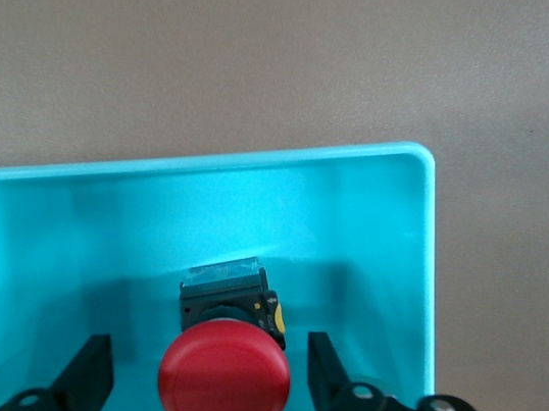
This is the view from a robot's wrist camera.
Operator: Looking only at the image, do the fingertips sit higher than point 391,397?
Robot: Yes.
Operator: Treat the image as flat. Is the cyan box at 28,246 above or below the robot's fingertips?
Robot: In the image, the cyan box at 28,246 is above the robot's fingertips.
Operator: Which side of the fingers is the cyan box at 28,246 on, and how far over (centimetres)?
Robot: That's 6.8 cm left.
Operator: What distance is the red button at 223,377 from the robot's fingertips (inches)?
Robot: roughly 2.0 in
